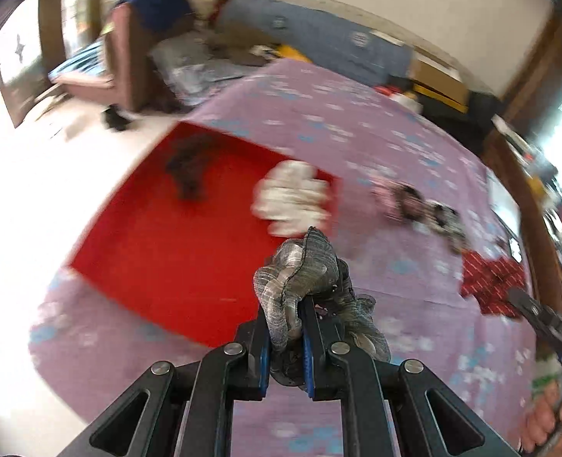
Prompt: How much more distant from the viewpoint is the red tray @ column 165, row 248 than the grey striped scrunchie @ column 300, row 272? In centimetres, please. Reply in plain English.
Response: Behind the grey striped scrunchie @ column 300, row 272, at a greater camera distance, sits the red tray @ column 165, row 248, by 12.0 centimetres.

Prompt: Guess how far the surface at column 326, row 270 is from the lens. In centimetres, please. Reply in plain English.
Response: The estimated depth of the surface at column 326, row 270 from the camera is 11.1 centimetres.

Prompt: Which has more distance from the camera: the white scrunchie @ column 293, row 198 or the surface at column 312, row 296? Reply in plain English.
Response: Comparing how far the surface at column 312, row 296 and the white scrunchie @ column 293, row 198 are from the camera, the farther is the white scrunchie @ column 293, row 198.

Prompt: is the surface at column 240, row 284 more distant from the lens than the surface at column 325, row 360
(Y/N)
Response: Y.

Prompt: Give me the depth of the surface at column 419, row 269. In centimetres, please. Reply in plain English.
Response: The scene depth at the surface at column 419, row 269 is 29.0 centimetres.

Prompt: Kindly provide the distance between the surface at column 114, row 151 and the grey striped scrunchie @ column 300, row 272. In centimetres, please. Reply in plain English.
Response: A straight line from the surface at column 114, row 151 to the grey striped scrunchie @ column 300, row 272 would be 167.0 centimetres long.

